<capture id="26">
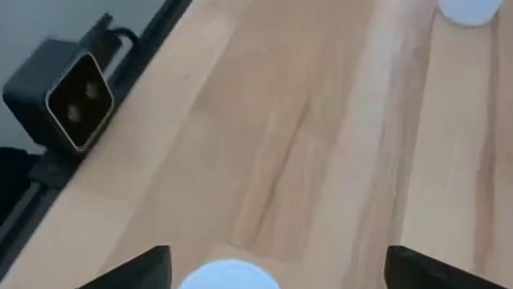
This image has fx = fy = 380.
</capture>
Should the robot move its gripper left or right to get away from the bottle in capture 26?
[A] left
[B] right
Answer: [A]
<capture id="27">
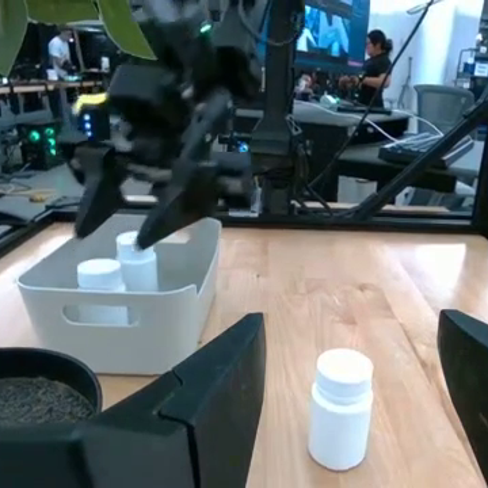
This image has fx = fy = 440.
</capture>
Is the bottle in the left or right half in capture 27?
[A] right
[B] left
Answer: [A]
